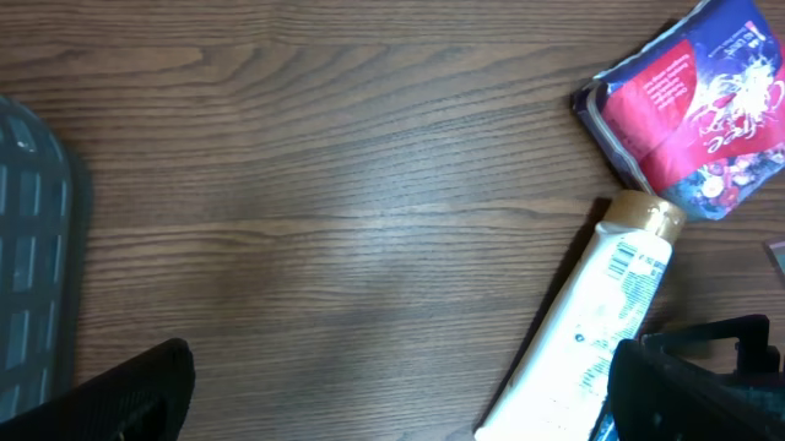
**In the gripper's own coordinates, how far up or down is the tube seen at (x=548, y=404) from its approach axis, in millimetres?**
Down 167mm.

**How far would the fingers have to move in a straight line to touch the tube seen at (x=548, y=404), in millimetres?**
235mm.

